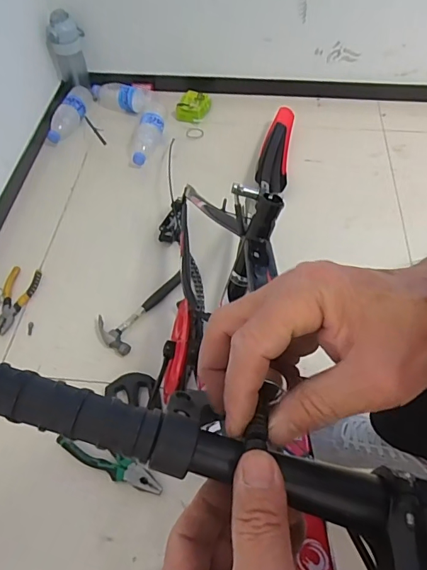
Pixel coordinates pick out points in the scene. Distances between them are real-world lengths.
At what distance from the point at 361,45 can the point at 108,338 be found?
955mm

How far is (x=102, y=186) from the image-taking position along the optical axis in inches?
42.23

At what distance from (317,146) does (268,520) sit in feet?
3.552

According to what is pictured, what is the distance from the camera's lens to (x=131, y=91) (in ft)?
3.849

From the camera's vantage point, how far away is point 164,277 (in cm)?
94.4

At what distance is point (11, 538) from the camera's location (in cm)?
67.6

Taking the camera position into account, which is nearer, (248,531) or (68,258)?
(248,531)

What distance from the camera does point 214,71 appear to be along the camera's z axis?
1.278 meters

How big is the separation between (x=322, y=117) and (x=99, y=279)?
2.458 ft

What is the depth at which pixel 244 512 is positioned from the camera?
0.673ft

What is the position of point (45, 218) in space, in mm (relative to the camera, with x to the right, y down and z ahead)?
(-380, -150, 1021)

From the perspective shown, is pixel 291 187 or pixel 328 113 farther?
pixel 328 113

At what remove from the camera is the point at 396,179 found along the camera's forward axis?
3.619 ft

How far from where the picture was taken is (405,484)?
0.226 metres

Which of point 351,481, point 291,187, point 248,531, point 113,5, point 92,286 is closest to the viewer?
point 248,531

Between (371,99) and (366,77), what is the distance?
0.068 meters

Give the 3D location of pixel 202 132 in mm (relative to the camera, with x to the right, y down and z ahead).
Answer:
(-29, -398, 1181)

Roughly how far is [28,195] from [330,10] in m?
0.834

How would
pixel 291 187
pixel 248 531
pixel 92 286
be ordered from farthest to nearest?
pixel 291 187, pixel 92 286, pixel 248 531

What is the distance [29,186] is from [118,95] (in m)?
0.368

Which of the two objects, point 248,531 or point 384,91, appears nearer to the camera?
point 248,531

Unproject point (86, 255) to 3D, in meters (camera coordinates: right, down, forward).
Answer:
(-0.272, -0.063, 0.966)

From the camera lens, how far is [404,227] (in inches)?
39.68
